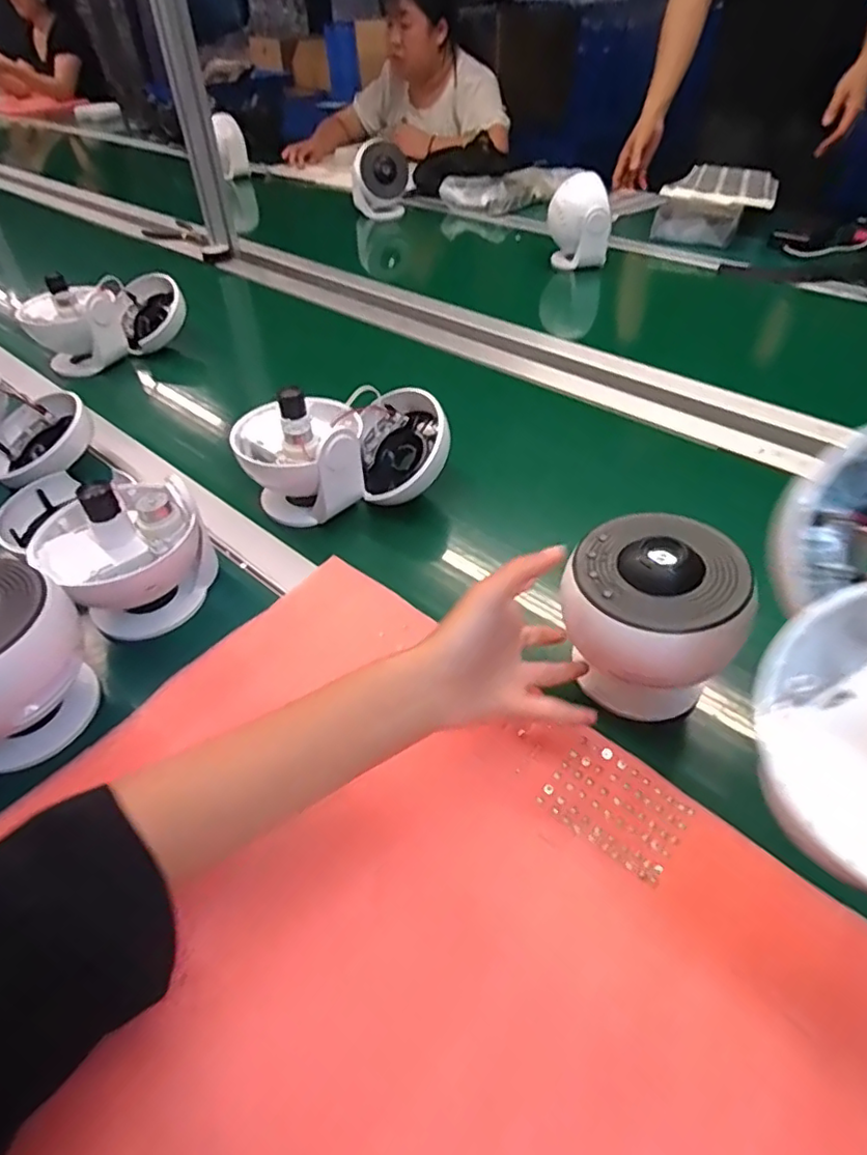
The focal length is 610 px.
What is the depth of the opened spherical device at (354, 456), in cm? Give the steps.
Edge pixels: (242, 470), (447, 418)
Physical size ≈ 19.9 cm
Size in pixels = √((447 - 242)² + (470 - 418)²) = 211 px
Distance = focal length · physical size / size in pixels = 610 · 19.9 / 211 = 57.5 cm
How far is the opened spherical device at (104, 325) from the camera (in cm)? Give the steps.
Edge pixels: (0, 308), (185, 305)
Physical size ≈ 25.4 cm
Size in pixels = √((185 - 0)² + (308 - 305)²) = 185 px
Distance = focal length · physical size / size in pixels = 610 · 25.4 / 185 = 83.8 cm
